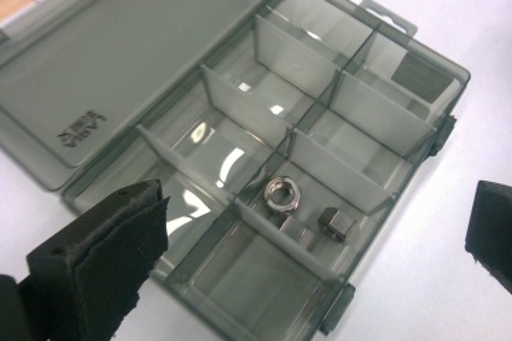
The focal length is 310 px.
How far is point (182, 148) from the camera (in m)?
0.198
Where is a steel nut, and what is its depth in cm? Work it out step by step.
Pixel: (337, 223)
Edges: (321, 213), (355, 235)
Apparent size = √((355 - 321)² + (235 - 213)²) = 40 px
Real size ≈ 2.4 cm
Depth = focal length × real size / apparent size = 310 × 2.4 / 40 = 18.6 cm
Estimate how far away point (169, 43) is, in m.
0.221
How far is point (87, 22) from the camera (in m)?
0.220
